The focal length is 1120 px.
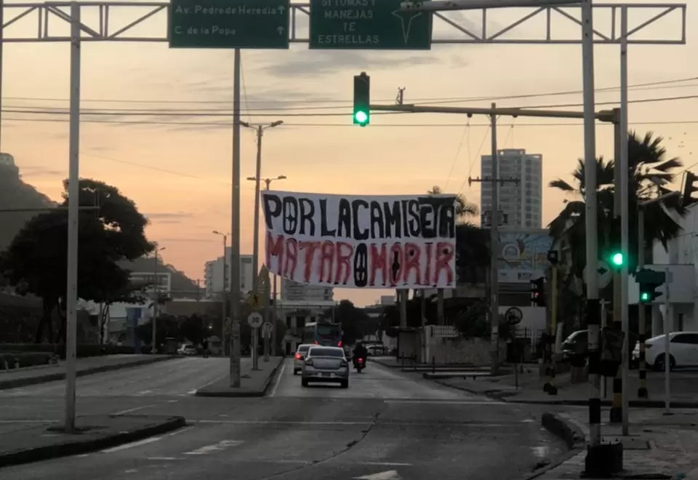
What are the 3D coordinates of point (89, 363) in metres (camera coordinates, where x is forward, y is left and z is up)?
(66.19, 15.31, -7.26)

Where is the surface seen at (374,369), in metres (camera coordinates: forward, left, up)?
(71.81, -1.65, -8.25)

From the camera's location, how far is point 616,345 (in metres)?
15.7

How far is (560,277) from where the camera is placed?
57.4 m

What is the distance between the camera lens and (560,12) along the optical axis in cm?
2212

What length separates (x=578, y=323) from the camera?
65062mm

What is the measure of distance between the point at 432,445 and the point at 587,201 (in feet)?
18.1

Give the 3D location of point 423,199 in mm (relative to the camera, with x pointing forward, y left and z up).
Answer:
(37000, -2454, 1329)

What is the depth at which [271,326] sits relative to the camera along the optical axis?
6506 centimetres

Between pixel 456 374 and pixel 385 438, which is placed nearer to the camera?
pixel 385 438

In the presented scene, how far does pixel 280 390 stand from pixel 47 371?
54.2ft

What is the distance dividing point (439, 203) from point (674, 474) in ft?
75.2

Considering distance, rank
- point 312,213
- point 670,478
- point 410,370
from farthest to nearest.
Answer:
point 410,370 → point 312,213 → point 670,478

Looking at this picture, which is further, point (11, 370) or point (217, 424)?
point (11, 370)

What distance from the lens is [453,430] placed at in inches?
933

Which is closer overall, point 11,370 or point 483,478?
point 483,478

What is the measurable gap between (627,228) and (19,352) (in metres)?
49.4

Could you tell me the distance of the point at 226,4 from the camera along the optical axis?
22.2 meters

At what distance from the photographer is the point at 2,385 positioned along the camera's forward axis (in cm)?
4106

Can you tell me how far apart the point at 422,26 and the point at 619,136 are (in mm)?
4333

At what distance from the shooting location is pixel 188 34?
22.2m

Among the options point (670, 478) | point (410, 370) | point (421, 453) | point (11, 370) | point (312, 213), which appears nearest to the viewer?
point (670, 478)

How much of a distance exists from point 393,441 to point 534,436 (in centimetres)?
350
